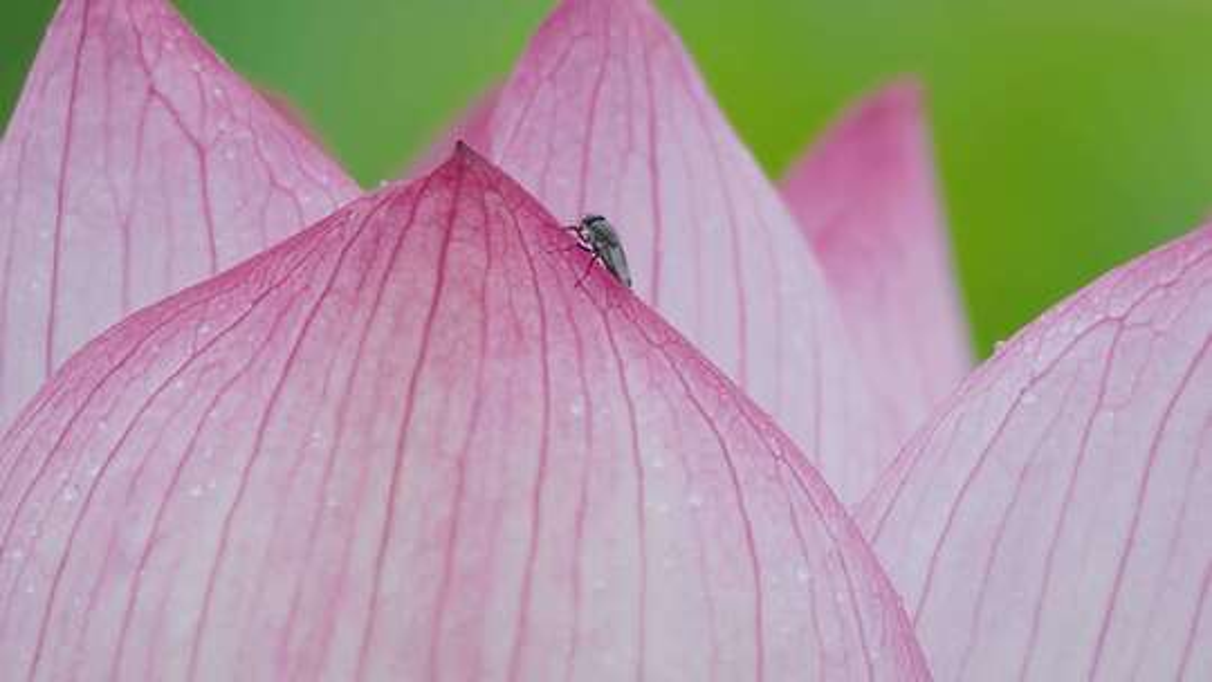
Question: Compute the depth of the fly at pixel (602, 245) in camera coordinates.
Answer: It's about 21.9cm away.

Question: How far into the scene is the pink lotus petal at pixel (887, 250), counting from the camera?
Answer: 28.6cm.

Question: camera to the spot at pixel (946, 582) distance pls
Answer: 22.1cm, roughly.

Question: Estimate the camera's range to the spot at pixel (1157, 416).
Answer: The camera is 21.8cm from the spot at pixel (1157, 416).

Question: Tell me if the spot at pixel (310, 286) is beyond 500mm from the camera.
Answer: No

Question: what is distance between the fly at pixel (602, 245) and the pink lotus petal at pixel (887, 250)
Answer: About 7.1cm.

